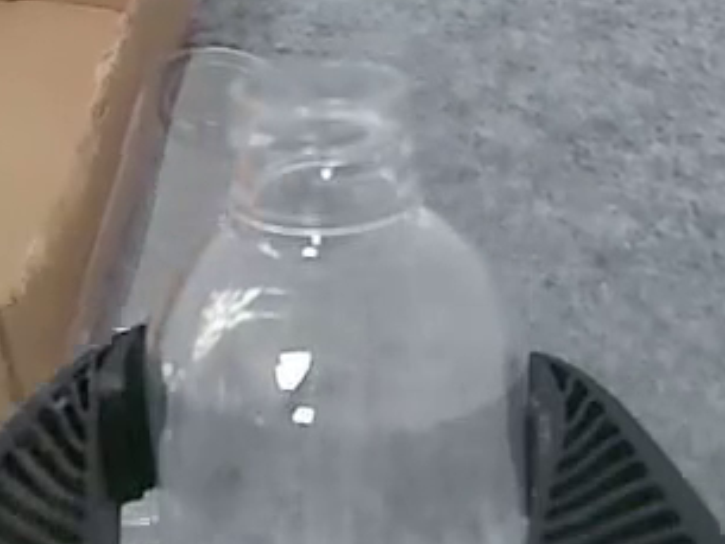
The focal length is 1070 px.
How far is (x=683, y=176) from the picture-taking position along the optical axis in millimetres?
304

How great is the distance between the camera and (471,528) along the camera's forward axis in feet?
0.416

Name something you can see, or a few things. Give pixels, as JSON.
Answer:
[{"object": "clear open-necked bottle", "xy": [329, 274]}]

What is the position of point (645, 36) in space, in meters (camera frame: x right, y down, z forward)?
(0.092, -0.076, 0.342)

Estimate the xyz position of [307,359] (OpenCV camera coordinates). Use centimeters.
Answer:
(-0.6, 1.0, 12.1)

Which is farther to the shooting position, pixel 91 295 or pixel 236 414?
pixel 91 295

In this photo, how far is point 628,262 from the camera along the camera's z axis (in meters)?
0.283

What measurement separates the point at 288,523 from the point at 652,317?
0.552 feet

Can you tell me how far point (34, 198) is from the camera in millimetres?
279

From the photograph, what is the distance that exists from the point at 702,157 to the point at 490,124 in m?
0.062

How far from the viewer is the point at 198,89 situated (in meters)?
0.271

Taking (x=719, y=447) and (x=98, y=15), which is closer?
(x=719, y=447)

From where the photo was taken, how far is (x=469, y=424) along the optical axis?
12.3 cm

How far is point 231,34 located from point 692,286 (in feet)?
0.513

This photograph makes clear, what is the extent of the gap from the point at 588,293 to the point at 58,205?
0.442 ft

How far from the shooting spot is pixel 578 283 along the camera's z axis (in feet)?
0.909

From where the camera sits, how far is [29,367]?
20.9 centimetres

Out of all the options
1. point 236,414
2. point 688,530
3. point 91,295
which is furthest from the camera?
point 91,295
